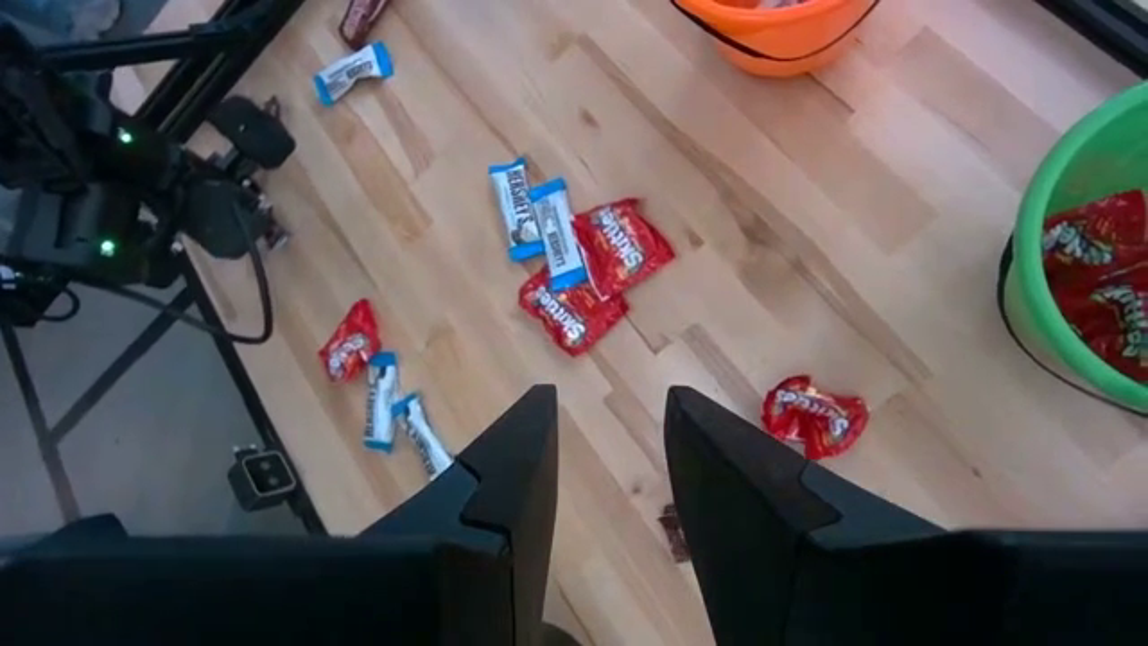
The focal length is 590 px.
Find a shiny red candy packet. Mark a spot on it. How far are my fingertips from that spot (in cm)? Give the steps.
Where the fingertips would meet: pixel (627, 418), depth ~ 10.9 cm
Shiny red candy packet: pixel (818, 419), depth ~ 40.3 cm
Ahead = object depth - fingertip depth = 40.3 - 10.9 = 29.4 cm
Right of the fingertips ~ 16.1 cm
Down from the fingertips ~ 5.1 cm
Straight-line distance = sqrt(ahead**2 + right**2 + down**2) = sqrt(29.4**2 + 16.1**2 + 5.1**2) = 33.9 cm
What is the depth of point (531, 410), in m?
0.09
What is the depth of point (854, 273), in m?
0.42
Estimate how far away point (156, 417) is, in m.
1.74
